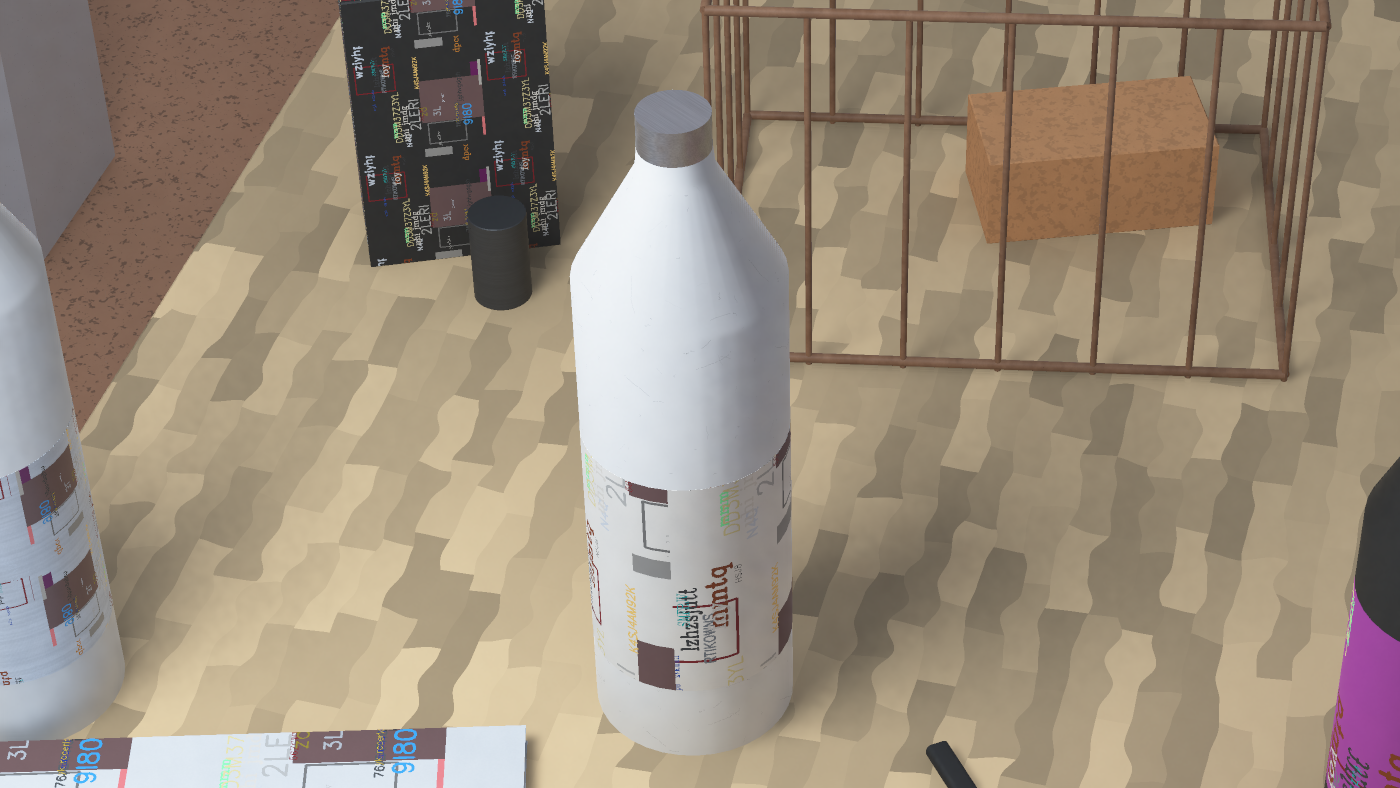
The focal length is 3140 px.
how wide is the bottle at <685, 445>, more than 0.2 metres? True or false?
false
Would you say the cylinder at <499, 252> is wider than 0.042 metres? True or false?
false
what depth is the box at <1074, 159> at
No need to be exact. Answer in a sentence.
In camera coordinates, the box at <1074, 159> has a depth of 1.6 metres.
